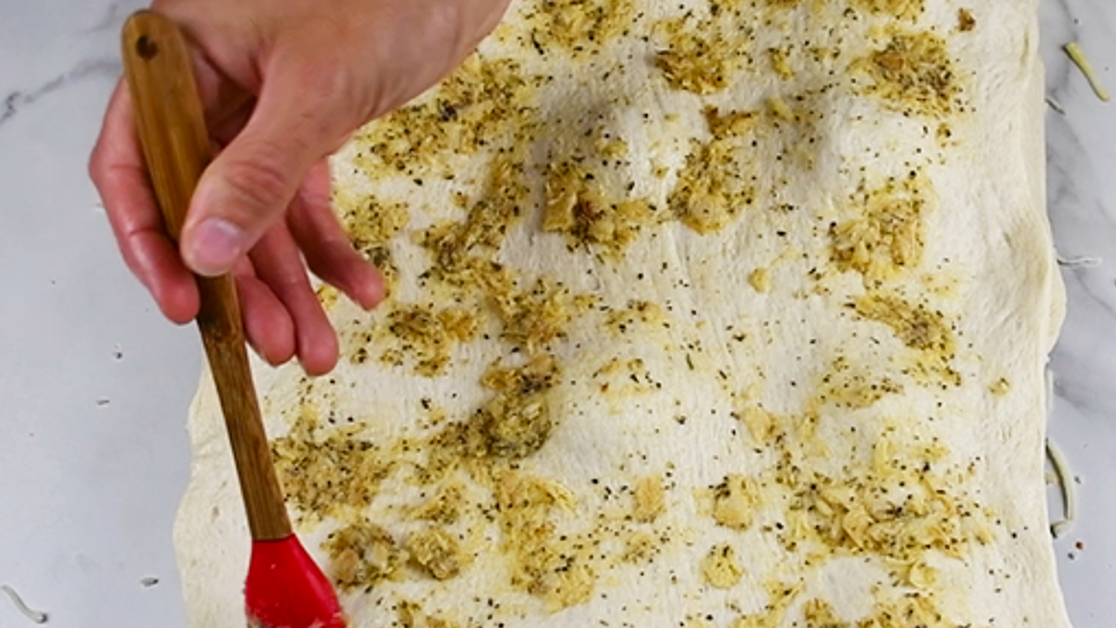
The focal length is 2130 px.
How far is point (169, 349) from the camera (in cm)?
74.3
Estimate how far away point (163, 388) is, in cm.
73.8
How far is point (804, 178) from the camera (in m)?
0.695
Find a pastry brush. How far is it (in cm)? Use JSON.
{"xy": [274, 556], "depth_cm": 61.9}
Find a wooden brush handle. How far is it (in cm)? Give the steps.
Position in the image: (219, 305)
Edges: (141, 12), (272, 537)
Span in pixels = √((272 − 141)² + (537 − 12)²) = 541 px
Real span ≈ 14.0 cm
Distance = focal length × real span / span in pixels = 2130 × 14.0 / 541 = 55.1 cm
